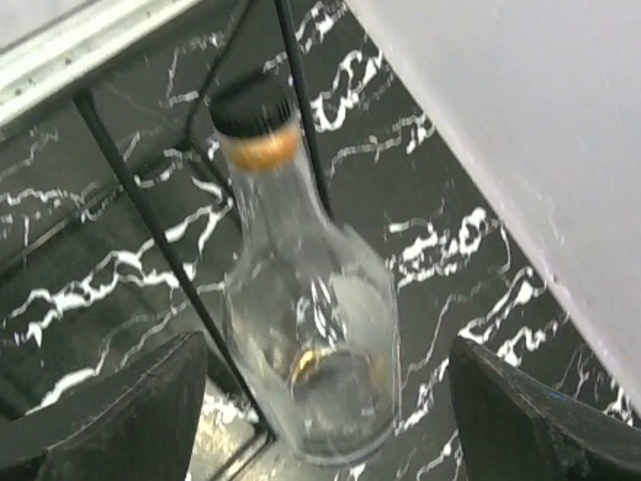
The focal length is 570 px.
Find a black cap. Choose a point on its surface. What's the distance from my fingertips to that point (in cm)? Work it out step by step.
Where the fingertips would meet: at (325, 350), depth ≈ 14.9 cm
Black cap: at (251, 107), depth ≈ 18.6 cm
Ahead = object depth − fingertip depth = 18.6 − 14.9 = 3.7 cm
Right of the fingertips ≈ -2.5 cm
Down from the fingertips ≈ -7.5 cm
Total distance = √(ahead² + right² + down²) = √(3.7² + (-2.5)² + (-7.5)²) = 8.7 cm
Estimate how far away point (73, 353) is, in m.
0.355
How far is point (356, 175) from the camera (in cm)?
44.9
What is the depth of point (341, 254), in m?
0.260
